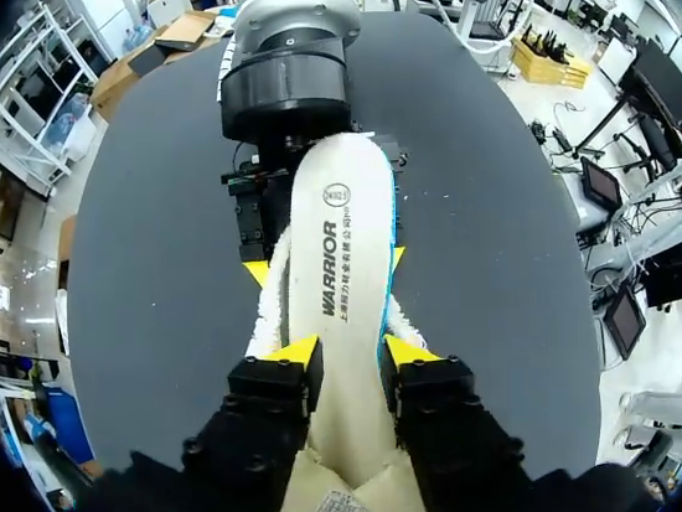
1. Please tell me the depth of pixel <259, 282> as seen from the camera.
Roughly 19.6 centimetres.
2. Please tell me the depth of pixel <170, 234> as seen from the camera.
Roughly 23.4 centimetres.
3. Please tell me the depth of pixel <225, 149> as seen from the camera.
Roughly 25.7 centimetres.
4. Please tell me the depth of pixel <450, 396> as seen from the camera.
Roughly 7.0 centimetres.
5. Please tell me the depth of pixel <461, 371> as seen from the camera.
Roughly 7.5 centimetres.
6. Please tell me the depth of pixel <217, 290> as seen from the camera.
Roughly 21.4 centimetres.
7. How far is pixel <274, 65> from me, looking through this camera?
Roughly 8.6 centimetres.
8. Find the real distance, not the image one, between pixel <217, 290> and pixel <225, 149>.
Roughly 15.7 centimetres.
